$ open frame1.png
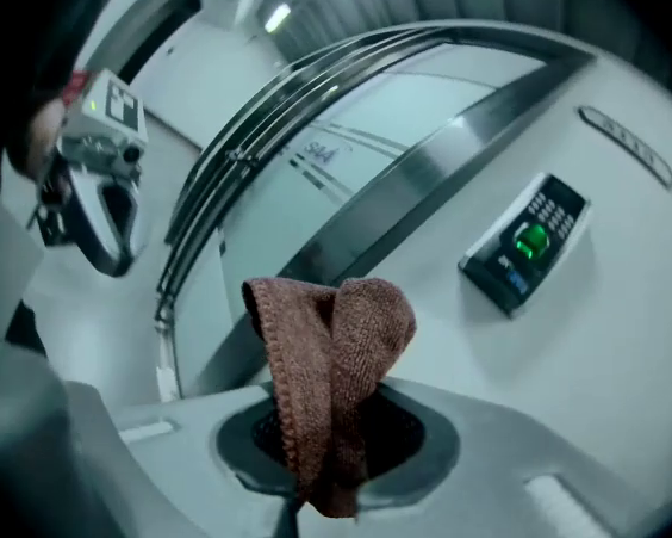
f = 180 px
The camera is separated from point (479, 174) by 20.2 centimeters.
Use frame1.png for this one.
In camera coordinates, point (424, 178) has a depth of 20.7 centimeters.
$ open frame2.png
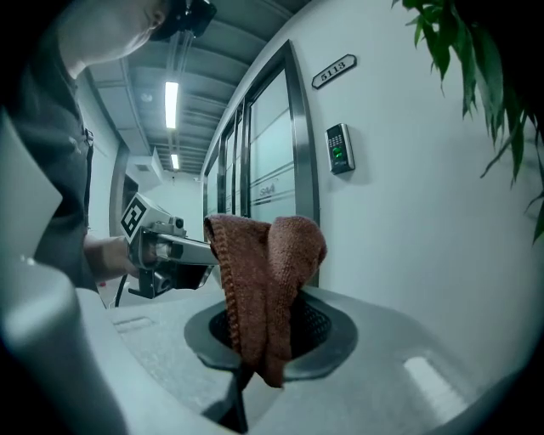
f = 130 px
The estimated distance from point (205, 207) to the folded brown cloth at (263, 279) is 410.1 centimeters.
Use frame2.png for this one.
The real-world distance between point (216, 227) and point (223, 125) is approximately 283.7 centimeters.
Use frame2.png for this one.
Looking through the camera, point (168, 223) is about 19.7 centimeters away.
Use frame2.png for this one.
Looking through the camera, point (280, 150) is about 81.9 centimeters away.
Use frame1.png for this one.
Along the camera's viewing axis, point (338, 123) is 57.1 centimeters out.
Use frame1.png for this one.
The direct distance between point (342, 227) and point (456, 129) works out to 24.1 centimeters.
